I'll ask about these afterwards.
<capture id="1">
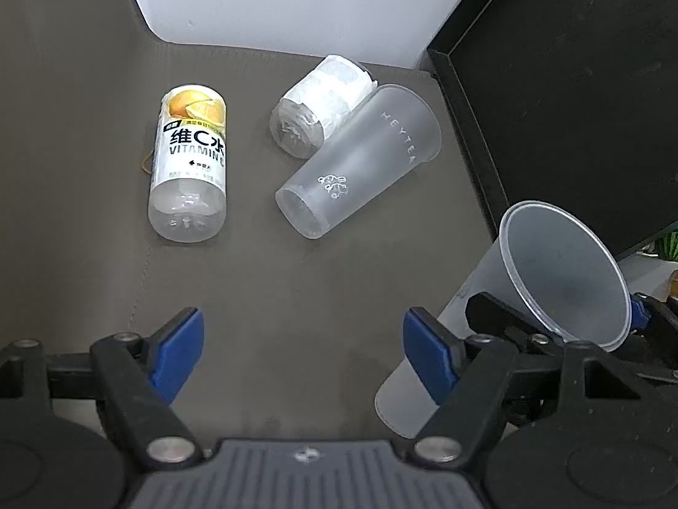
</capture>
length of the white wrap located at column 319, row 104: 9.9 cm.
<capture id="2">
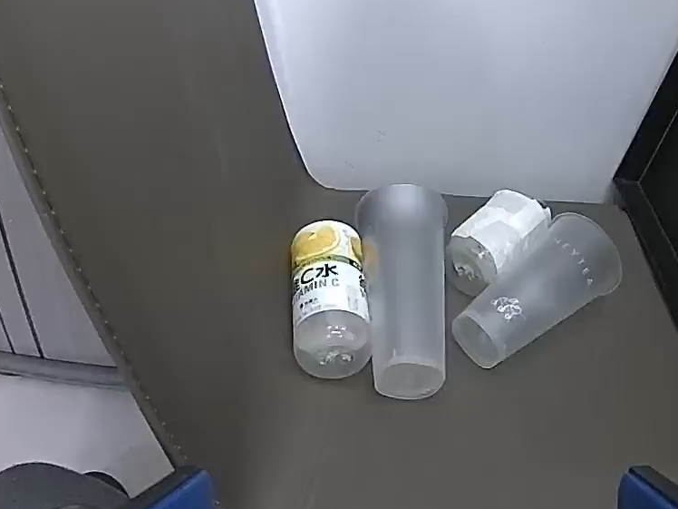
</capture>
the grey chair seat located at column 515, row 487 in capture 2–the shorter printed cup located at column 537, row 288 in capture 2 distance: 16.7 cm.
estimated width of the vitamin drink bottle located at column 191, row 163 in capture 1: 5.3 cm.
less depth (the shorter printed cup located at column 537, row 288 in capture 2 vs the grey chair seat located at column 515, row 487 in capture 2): The grey chair seat.
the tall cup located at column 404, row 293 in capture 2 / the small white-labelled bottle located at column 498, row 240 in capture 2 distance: 10.4 cm.
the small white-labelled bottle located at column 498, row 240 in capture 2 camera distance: 57.8 cm.
